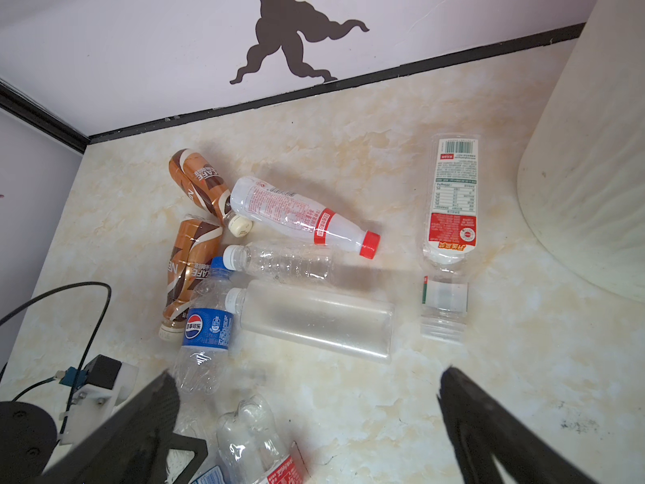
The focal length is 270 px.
Taking depth into account, the spot at (x=322, y=362) and the spot at (x=620, y=77) are 325 mm apart.
Ranking the spot at (x=410, y=286) and the spot at (x=620, y=77) by depth, the farther comes out as the spot at (x=410, y=286).
The straight-line distance between the spot at (x=320, y=255) and the spot at (x=301, y=55) is 326 mm.
